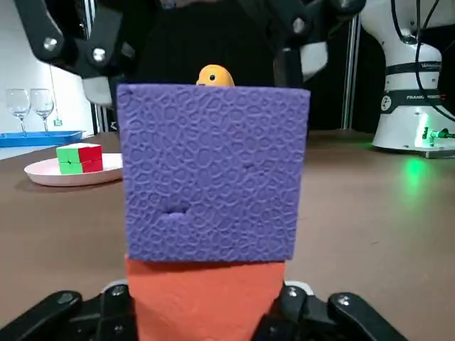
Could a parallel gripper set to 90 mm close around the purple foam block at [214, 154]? yes
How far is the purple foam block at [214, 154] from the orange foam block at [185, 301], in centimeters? 5.8 cm
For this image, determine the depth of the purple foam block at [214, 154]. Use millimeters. 92 mm
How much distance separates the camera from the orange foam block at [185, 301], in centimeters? 10.5 cm
